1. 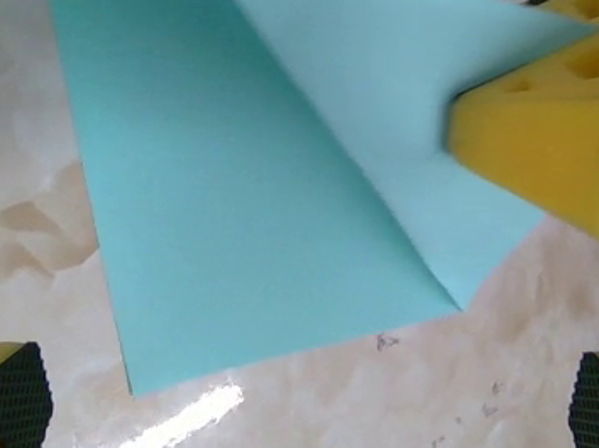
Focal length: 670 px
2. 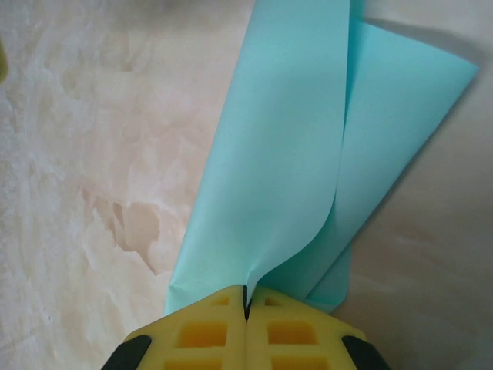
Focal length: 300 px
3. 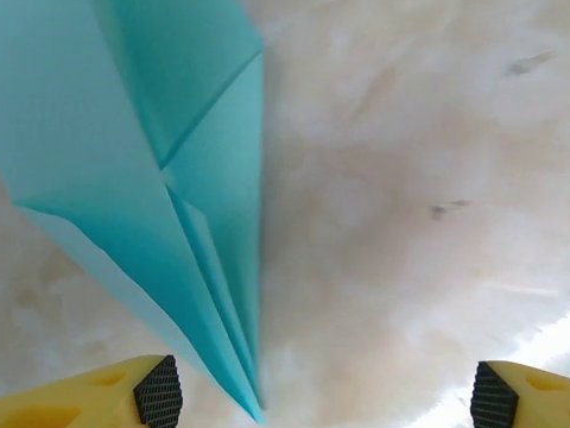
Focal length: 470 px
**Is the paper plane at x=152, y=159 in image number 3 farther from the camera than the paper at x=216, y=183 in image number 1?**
No

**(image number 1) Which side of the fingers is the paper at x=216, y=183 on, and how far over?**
2.9 cm left

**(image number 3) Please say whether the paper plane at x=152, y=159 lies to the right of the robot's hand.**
No

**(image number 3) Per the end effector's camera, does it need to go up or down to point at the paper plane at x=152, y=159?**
Up

